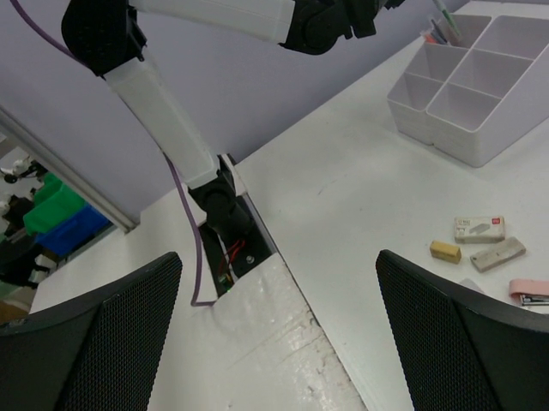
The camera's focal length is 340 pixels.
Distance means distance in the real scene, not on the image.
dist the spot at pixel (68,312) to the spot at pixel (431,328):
97 millimetres
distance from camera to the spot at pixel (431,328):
97 millimetres
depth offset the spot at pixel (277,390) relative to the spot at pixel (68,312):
321 millimetres
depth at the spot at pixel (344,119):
724 millimetres
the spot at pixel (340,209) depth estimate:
557 millimetres
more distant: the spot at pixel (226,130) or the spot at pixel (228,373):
the spot at pixel (226,130)
